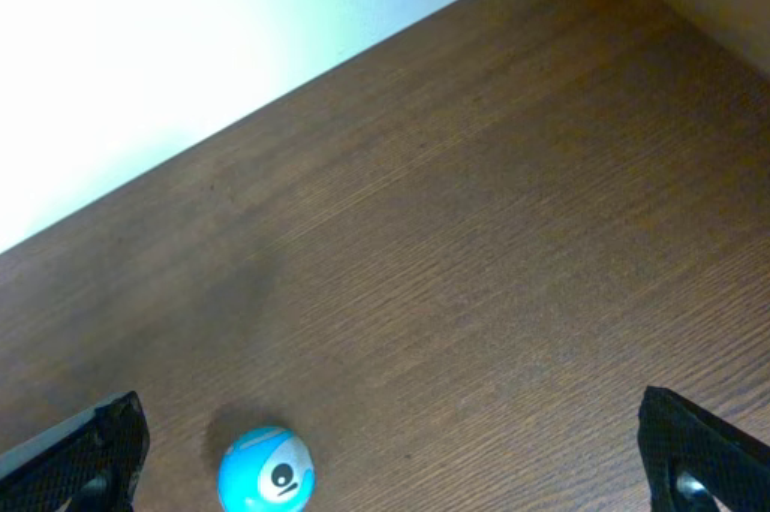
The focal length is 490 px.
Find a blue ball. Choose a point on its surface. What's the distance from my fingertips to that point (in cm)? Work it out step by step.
Where the fingertips would meet: at (378, 419), depth ≈ 9.5 cm
Blue ball: at (268, 476), depth ≈ 28.1 cm
Forward = object depth - fingertip depth = 28.1 - 9.5 = 18.6 cm
Right of the fingertips ≈ -6.4 cm
Down from the fingertips ≈ 10.2 cm
Total distance = √(forward² + right² + down²) = √(18.6² + (-6.4)² + 10.2²) = 22.2 cm
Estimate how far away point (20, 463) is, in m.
0.068
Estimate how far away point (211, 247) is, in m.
0.417
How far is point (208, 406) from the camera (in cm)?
36.2
